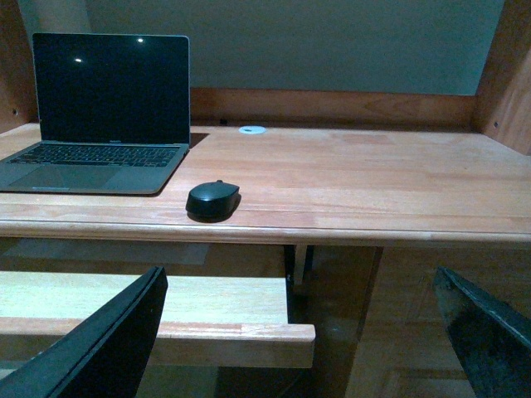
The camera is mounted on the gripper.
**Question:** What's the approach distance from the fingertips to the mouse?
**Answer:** It's 27.3 centimetres.

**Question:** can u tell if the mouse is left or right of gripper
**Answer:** Left, no doubt.

